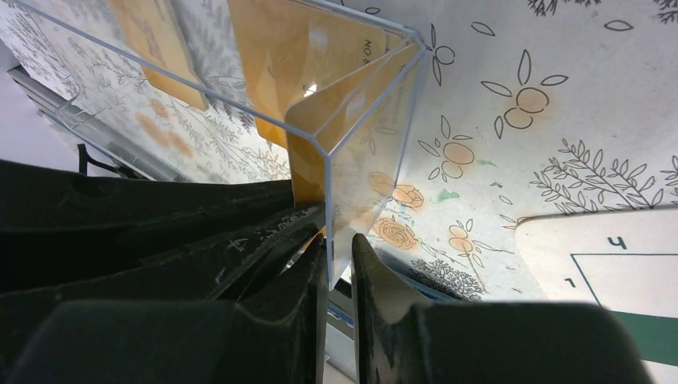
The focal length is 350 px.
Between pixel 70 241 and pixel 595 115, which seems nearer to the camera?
pixel 70 241

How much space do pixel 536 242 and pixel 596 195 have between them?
0.036m

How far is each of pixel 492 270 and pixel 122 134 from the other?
15.93 inches

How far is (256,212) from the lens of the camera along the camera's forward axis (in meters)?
0.118

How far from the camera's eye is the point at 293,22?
0.448 feet

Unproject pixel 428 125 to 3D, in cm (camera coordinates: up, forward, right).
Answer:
(2.9, 13.9, 3.5)

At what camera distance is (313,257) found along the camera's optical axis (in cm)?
11.1

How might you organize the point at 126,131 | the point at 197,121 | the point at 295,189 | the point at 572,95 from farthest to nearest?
the point at 126,131
the point at 197,121
the point at 295,189
the point at 572,95

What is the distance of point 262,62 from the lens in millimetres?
161

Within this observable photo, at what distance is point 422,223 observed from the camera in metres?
0.189

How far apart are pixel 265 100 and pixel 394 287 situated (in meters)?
0.129

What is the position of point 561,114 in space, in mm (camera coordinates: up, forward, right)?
(25, 107, 69)

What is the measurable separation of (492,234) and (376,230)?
0.076 meters

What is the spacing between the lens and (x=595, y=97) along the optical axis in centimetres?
9.8

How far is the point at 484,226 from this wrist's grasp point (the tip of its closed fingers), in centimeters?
6.9

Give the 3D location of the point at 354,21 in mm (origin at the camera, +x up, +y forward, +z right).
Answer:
(62, 123, 4)

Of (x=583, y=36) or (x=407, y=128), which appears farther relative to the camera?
(x=407, y=128)

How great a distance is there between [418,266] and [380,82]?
13.5 centimetres

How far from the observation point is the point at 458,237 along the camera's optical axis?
0.587 ft

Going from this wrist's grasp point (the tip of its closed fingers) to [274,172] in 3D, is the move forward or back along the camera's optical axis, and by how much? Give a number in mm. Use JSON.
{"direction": "forward", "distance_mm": 94}

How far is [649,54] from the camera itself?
0.085 meters

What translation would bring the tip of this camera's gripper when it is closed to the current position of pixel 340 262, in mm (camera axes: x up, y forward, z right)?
(-12, 9, 0)

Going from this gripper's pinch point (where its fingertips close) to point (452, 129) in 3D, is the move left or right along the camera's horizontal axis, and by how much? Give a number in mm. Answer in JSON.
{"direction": "right", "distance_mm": 44}

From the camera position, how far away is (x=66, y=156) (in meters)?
0.627

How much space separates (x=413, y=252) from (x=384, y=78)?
122mm

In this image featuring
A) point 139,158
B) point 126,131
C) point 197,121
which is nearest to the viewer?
point 197,121

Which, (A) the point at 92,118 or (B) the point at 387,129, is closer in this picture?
(B) the point at 387,129
